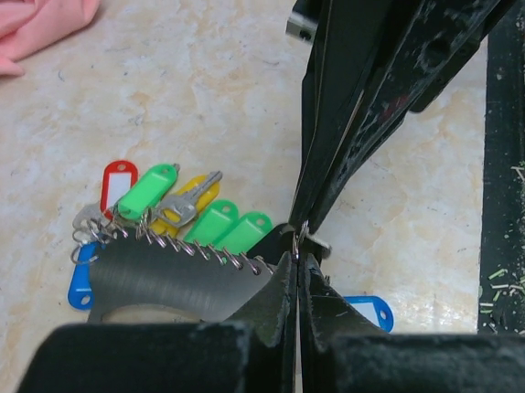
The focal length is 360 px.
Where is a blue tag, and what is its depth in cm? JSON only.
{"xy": [370, 307], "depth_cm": 19.4}
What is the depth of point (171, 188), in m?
0.250
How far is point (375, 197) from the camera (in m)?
0.242
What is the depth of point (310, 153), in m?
0.133
